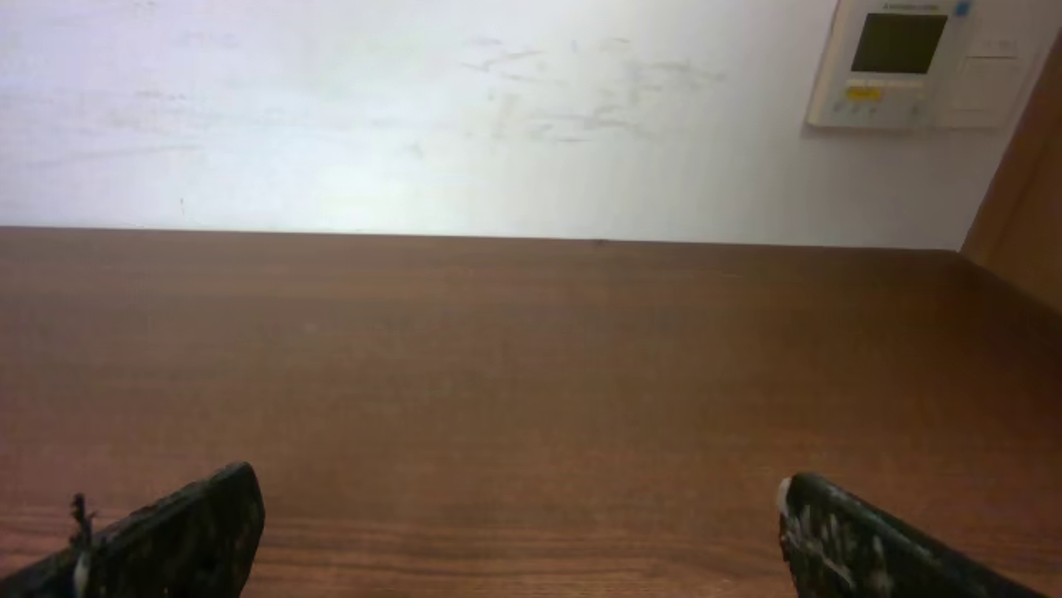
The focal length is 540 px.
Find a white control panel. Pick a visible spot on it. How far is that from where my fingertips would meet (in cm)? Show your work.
Where the fingertips would meet: pixel (525, 495), depth ≈ 9.5 cm
White control panel: pixel (921, 60), depth ≈ 53.8 cm
Forward = object depth - fingertip depth = 53.8 - 9.5 = 44.3 cm
Right of the fingertips ≈ 39.9 cm
Down from the fingertips ≈ -27.3 cm
Straight-line distance = √(forward² + right² + down²) = √(44.3² + 39.9² + (-27.3)²) = 65.6 cm
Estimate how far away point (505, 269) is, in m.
0.563
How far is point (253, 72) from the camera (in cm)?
54.0
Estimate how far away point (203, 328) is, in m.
0.444
